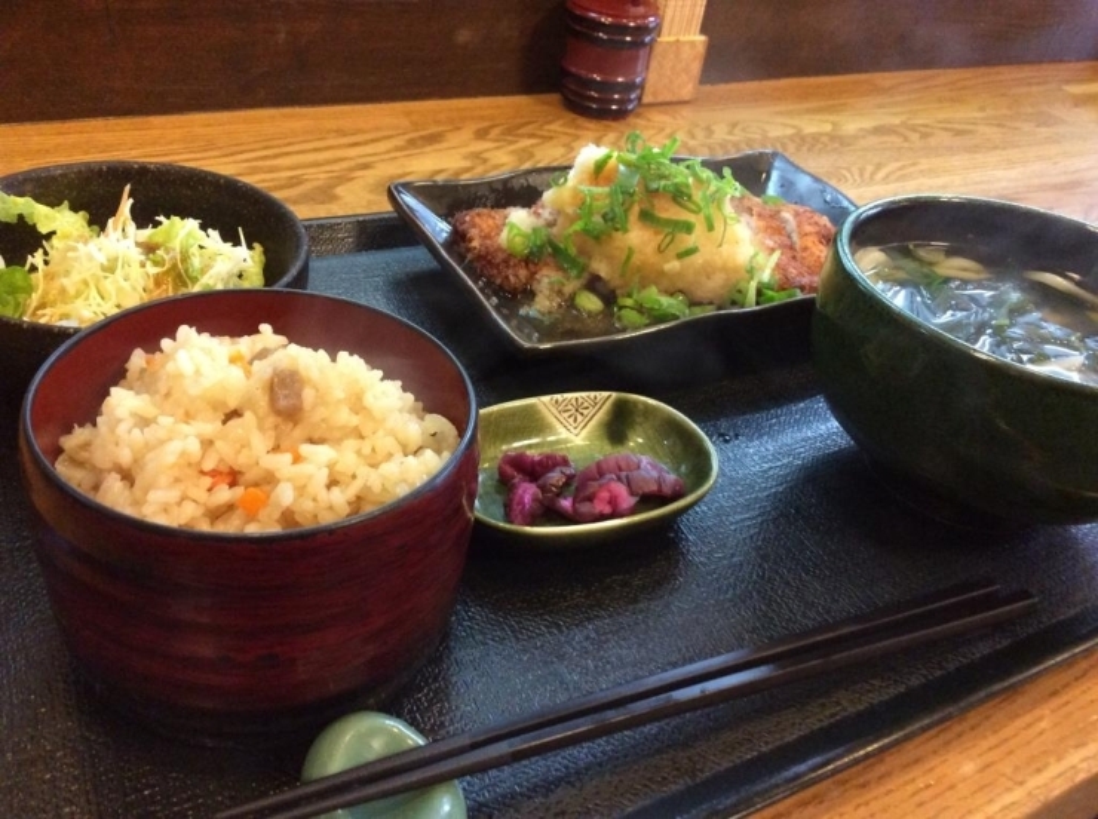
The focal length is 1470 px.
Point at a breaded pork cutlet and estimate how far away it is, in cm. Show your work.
Position in the image: (755, 214)
Edges: (459, 247), (833, 235)
Size in the image = √((833 − 459)² + (247 − 235)²) = 374 px
Physical size ≈ 14.3 cm
Distance from the camera = focal length × physical size ÷ size in the image = 1470 × 14.3 ÷ 374 = 56.2 cm
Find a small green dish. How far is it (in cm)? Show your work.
Position in the image: (585, 445)
Edges: (481, 469), (712, 448)
Size in the image = √((712 − 481)² + (469 − 448)²) = 232 px
Physical size ≈ 7.3 cm
Distance from the camera = focal length × physical size ÷ size in the image = 1470 × 7.3 ÷ 232 = 46.3 cm
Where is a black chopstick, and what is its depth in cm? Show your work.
Position in the image: (652, 696)
Edges: (218, 815), (1031, 595)
Size in the image = √((1031 − 218)² + (815 − 595)²) = 842 px
Physical size ≈ 21.6 cm
Distance from the camera = focal length × physical size ÷ size in the image = 1470 × 21.6 ÷ 842 = 37.7 cm
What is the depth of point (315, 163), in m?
0.626
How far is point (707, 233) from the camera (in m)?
0.552
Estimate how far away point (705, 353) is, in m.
0.510
